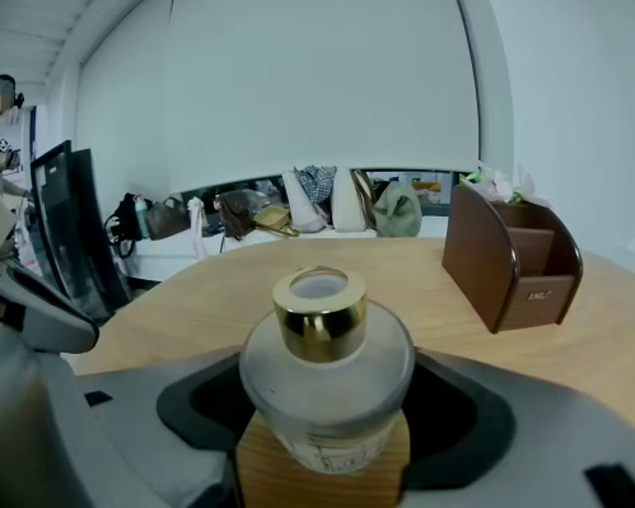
Is the camera more than 200 centimetres away from pixel (378, 194)? Return a boolean.
Answer:
false
What's the distance from my viewpoint to pixel (220, 126)? No need to be exact. Write numbers in words.
Answer:
eighty-four centimetres
Say the depth of pixel (465, 354). No need to be exact. Write numbers in words.
Answer:
twelve centimetres
What's the camera's distance to pixel (334, 248)? No need to be exact. Write numbers in words.
Answer:
thirty-seven centimetres
Report the depth value at pixel (260, 154). No need to be exact. Write numbers in words.
Answer:
eighty-six centimetres
What's the depth to pixel (365, 158)? No need to be exact. Write numbers in words.
Answer:
seventy-eight centimetres
What's the camera's distance to pixel (220, 108)? No need to be exact. Write numbers in words.
Answer:
eighty centimetres
